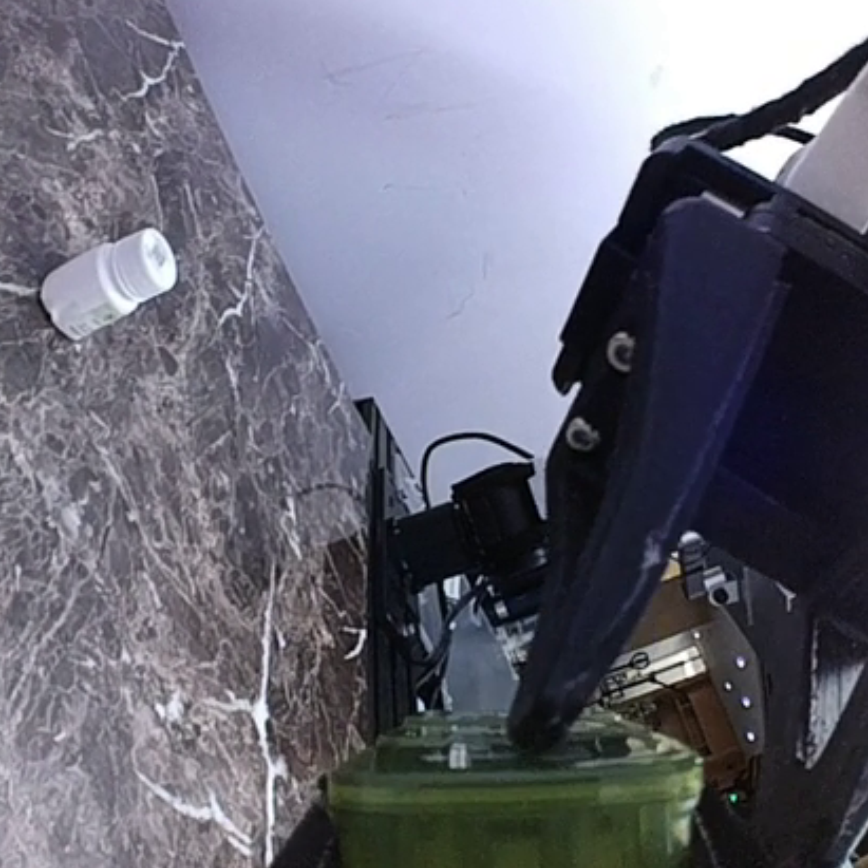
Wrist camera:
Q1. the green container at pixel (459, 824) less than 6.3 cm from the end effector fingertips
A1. yes

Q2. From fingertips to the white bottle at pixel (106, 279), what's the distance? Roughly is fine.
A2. approx. 0.24 m

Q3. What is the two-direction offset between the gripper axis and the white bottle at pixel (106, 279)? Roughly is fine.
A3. 0.15 m left, 0.04 m up

